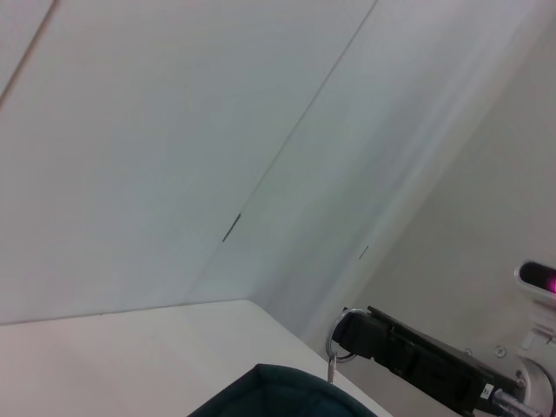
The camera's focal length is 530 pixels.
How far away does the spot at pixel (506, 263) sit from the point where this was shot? 161.6 centimetres.
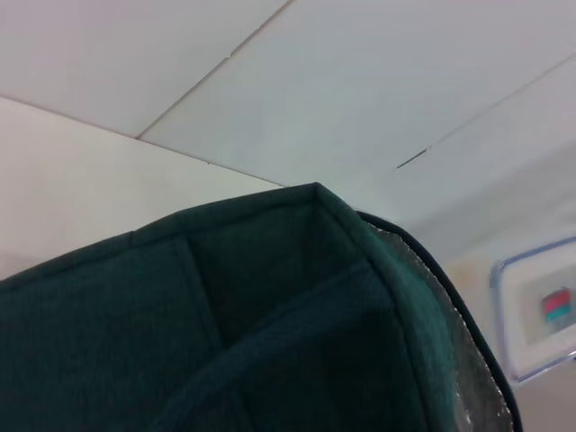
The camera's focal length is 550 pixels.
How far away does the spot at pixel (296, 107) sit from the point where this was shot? 53.4 centimetres.
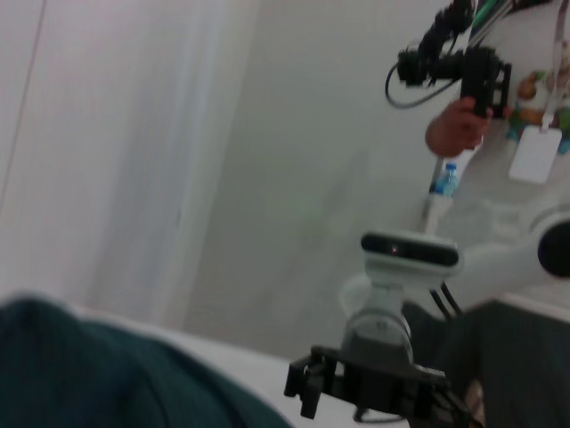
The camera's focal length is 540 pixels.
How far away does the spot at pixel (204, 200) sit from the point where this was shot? 164.4 centimetres.
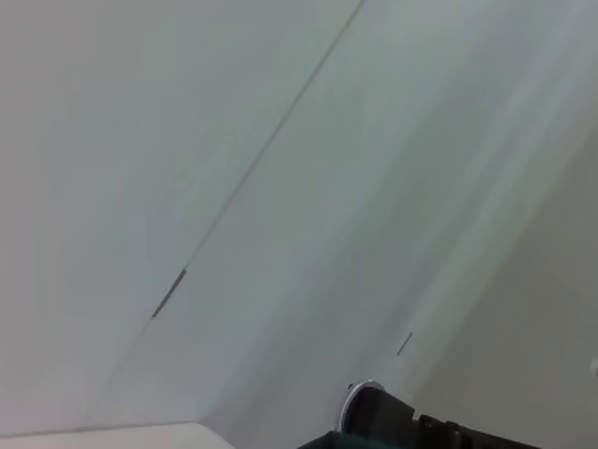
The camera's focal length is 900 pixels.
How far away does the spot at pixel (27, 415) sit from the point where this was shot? 62.8 centimetres.
